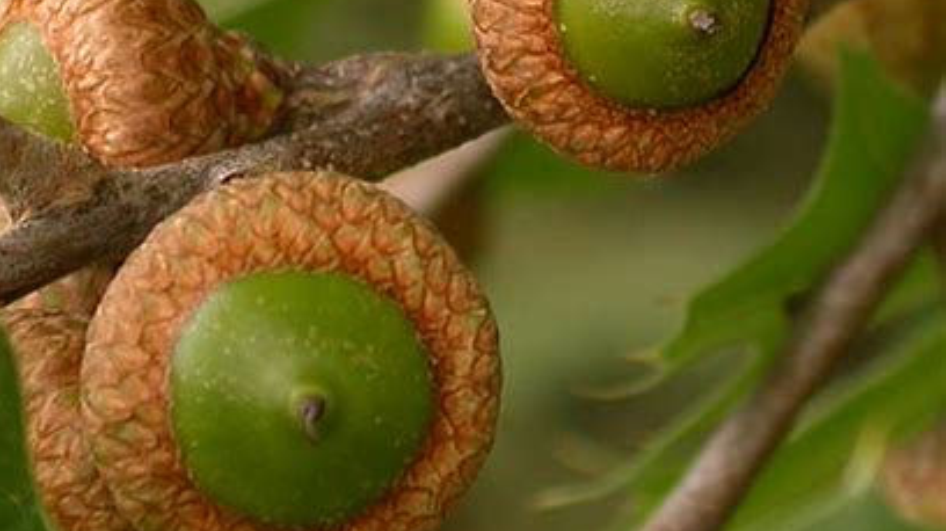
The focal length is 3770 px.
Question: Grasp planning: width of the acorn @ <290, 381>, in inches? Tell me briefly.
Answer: The true width of the acorn @ <290, 381> is 0.7 inches.

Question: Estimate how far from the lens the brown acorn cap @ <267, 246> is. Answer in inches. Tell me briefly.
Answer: In camera coordinates, the brown acorn cap @ <267, 246> has a depth of 6.0 inches.

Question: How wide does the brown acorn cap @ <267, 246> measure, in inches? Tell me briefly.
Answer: From the image, the width of the brown acorn cap @ <267, 246> is estimated at 0.7 inches.

